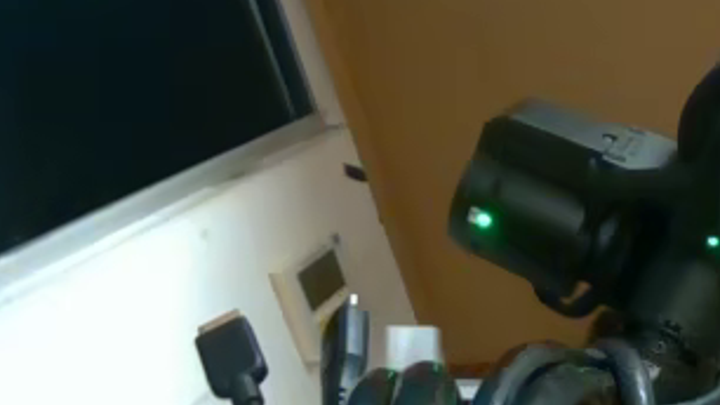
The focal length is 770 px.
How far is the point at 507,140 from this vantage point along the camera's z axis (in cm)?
30.7

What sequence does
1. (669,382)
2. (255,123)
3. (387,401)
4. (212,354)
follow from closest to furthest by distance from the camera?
(387,401)
(669,382)
(212,354)
(255,123)

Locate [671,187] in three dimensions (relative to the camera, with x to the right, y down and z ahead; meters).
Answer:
(0.114, -0.006, 0.267)

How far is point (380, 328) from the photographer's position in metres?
1.017

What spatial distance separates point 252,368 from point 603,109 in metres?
0.633

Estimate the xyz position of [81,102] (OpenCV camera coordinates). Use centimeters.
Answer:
(-26.7, -9.6, 79.8)

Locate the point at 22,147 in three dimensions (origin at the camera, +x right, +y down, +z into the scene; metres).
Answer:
(-0.300, -0.048, 0.742)

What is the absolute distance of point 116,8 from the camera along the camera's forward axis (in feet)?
2.783

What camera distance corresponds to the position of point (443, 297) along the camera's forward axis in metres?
1.057

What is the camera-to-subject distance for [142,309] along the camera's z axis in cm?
74.7

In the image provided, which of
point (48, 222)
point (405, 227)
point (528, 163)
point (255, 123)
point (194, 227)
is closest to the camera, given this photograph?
point (528, 163)

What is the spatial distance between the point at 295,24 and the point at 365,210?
261mm

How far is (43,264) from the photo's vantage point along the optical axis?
699 mm

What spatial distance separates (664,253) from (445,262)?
0.764 meters

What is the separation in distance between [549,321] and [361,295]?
0.250 metres

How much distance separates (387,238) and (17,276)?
0.502m

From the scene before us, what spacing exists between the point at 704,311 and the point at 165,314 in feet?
1.949

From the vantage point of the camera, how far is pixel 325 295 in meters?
0.939

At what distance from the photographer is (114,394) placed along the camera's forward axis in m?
0.710

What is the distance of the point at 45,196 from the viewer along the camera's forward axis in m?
0.751

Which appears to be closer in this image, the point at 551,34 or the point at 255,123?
the point at 551,34

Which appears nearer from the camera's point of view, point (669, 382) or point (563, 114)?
point (669, 382)

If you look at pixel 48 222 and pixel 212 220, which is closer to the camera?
pixel 48 222
